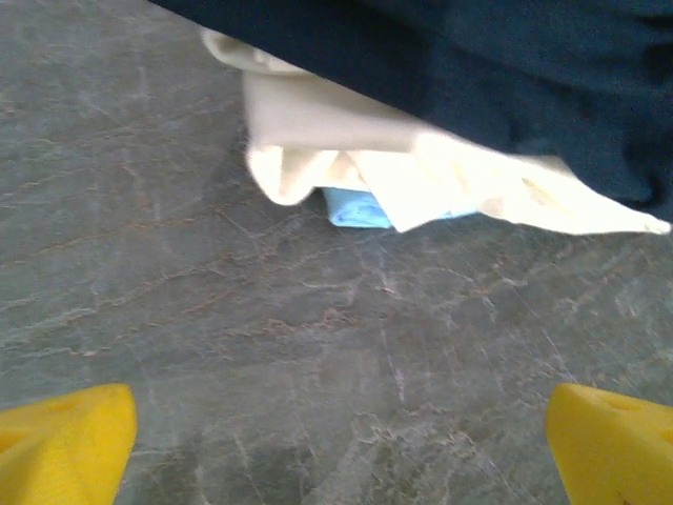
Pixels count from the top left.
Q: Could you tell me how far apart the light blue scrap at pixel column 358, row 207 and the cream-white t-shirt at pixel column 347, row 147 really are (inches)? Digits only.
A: 1.5
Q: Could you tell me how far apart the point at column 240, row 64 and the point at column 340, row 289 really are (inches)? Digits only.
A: 3.7
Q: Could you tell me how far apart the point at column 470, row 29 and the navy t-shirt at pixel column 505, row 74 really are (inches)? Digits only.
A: 0.7
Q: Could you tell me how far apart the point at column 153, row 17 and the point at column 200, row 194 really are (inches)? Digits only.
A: 5.3
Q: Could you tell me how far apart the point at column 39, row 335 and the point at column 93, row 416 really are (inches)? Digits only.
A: 3.6
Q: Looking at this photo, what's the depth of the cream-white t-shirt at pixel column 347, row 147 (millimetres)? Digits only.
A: 134
